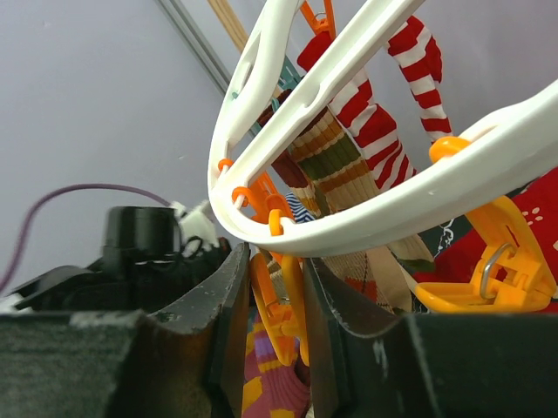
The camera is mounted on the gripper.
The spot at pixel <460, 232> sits 0.553 m from the camera.
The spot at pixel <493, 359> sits 0.031 m from the camera.
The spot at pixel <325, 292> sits 0.094 m from the camera.
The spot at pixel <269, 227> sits 0.130 m from the camera.
